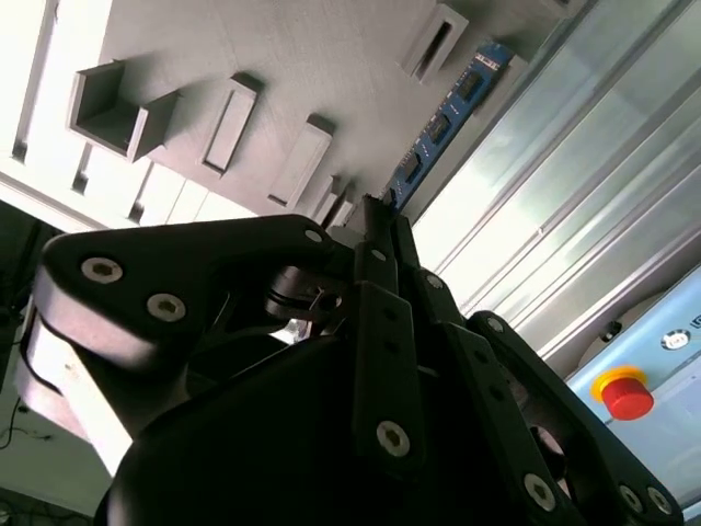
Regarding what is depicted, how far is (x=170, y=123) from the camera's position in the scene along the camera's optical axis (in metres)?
0.259

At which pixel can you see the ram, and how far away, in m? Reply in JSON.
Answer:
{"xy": [449, 115], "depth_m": 0.158}

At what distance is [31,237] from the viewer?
1172mm

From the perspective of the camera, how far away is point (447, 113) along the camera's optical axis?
6.25 inches

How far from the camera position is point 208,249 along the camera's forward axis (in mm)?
93

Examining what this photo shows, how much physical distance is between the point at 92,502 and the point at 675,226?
228.3 centimetres

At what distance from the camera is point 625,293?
312 millimetres

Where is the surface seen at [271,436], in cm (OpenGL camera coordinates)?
(-1.2, -2.7, -6.6)

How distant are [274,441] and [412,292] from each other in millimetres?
69

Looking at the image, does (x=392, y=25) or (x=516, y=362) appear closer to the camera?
(x=516, y=362)

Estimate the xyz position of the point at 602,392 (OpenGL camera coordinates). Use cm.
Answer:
(17.5, -9.2, -29.6)

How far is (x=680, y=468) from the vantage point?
0.368 metres

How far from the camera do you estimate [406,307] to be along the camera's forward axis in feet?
0.337

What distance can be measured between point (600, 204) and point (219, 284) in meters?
0.268

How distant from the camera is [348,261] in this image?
0.124 metres

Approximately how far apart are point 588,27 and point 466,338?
0.213 meters

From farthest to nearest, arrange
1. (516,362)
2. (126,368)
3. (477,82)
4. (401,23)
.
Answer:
(401,23), (477,82), (516,362), (126,368)

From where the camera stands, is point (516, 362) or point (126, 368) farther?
point (516, 362)
